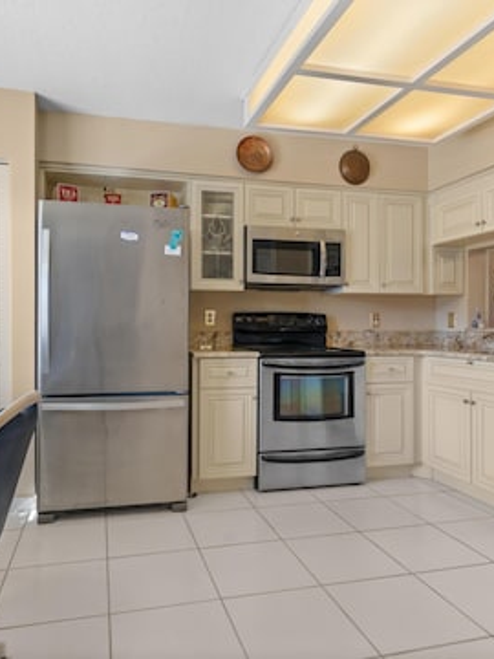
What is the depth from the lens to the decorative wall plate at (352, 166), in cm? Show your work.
Edges: (354, 147), (354, 185)
Actual size across the line of sight ~ 28.7 cm
Apparent size = 185 - 147 = 38 px
Focal length ~ 480 px
Depth = focal length * actual size / apparent size = 480 * 28.7 / 38 = 362.5 cm
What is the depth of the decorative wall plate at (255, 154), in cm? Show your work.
Edges: (255, 134), (255, 174)
Actual size across the line of sight ~ 28.3 cm
Apparent size = 174 - 134 = 40 px
Depth = focal length * actual size / apparent size = 480 * 28.3 / 40 = 339.6 cm
